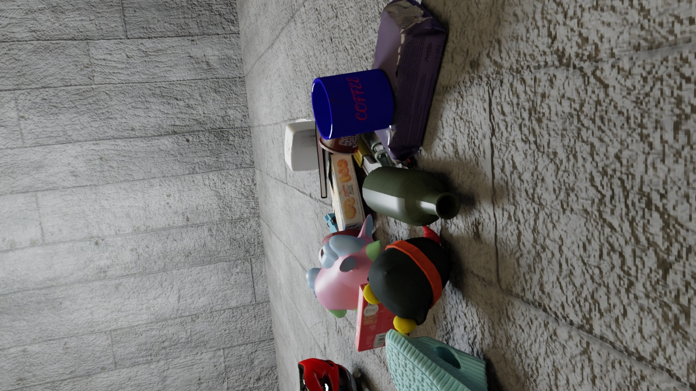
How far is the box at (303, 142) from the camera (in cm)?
119.4
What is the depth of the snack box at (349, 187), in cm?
98.1
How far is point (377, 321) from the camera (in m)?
0.781
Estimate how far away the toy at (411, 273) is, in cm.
64.6
